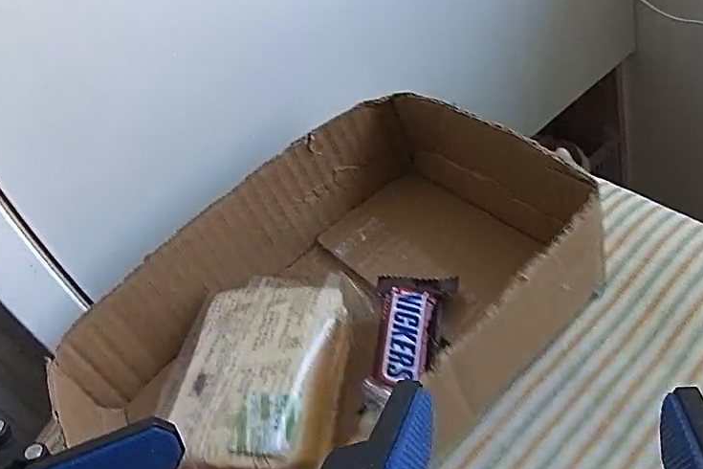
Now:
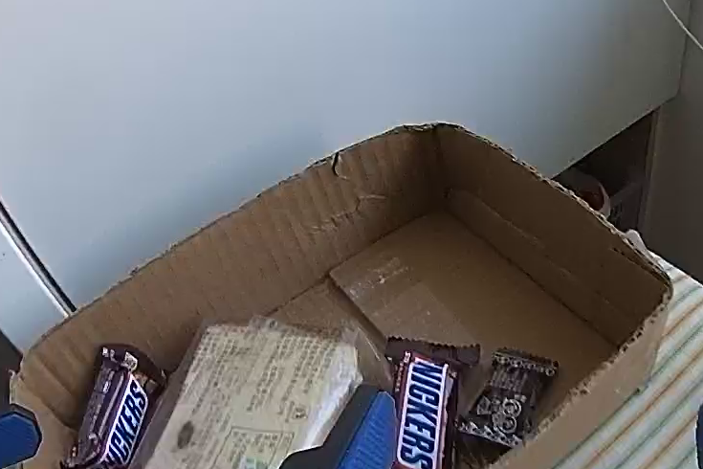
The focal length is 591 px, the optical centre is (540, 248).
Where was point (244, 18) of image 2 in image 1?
[214, 33]
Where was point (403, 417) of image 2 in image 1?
[388, 340]
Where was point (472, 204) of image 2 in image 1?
[435, 160]
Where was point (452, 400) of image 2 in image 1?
[433, 323]
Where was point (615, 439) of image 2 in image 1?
[578, 339]
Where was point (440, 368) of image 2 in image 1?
[420, 296]
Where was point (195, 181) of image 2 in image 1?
[191, 181]
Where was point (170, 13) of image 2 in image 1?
[150, 38]
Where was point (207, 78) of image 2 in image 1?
[189, 88]
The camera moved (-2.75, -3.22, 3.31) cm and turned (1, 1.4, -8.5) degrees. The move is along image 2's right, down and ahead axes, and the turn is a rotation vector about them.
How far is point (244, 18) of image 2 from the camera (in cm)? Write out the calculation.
Match in image 1: (214, 33)
Lens distortion: too large to triangulate
Depth ≈ 26.2 cm
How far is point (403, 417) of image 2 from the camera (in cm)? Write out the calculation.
Match in image 1: (388, 340)
Lens distortion: too large to triangulate
Depth ≈ 21.9 cm
